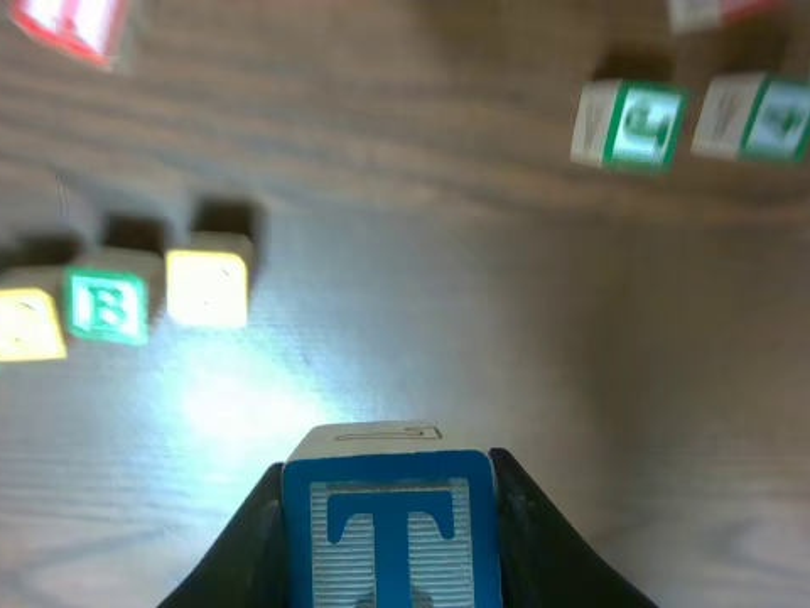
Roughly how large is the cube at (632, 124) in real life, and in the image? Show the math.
Real span ≈ 4.1 cm
Edges: (577, 117), (679, 131)
Span in pixels = √((679 - 577)² + (131 - 117)²) = 103 px
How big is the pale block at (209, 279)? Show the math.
Real span ≈ 3.9 cm
Edges: (209, 233), (209, 326)
Span in pixels = 326 - 233 = 93 px
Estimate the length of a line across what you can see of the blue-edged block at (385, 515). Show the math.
Real span ≈ 3.0 cm
Edges: (286, 515), (495, 515)
Span in pixels = 495 - 286 = 209 px
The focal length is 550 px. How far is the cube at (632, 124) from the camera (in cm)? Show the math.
Depth = focal length · real span / span in pixels = 550 · 4.1 / 103 = 21.9 cm
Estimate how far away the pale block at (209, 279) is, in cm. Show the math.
Depth = focal length · real span / span in pixels = 550 · 3.9 / 93 = 23.1 cm
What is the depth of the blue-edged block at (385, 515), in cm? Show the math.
Depth = focal length · real span / span in pixels = 550 · 3.0 / 209 = 7.9 cm
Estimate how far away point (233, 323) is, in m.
0.26
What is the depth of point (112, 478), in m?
0.29
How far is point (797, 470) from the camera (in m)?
0.33
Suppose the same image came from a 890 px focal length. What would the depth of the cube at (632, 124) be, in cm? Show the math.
Depth = focal length · real span / span in pixels = 890 · 4.1 / 103 = 35.4 cm
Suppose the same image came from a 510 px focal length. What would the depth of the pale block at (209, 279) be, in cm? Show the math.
Depth = focal length · real span / span in pixels = 510 · 3.9 / 93 = 21.4 cm
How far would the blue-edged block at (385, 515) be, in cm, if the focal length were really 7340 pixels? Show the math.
Depth = focal length · real span / span in pixels = 7340 · 3.0 / 209 = 105.4 cm
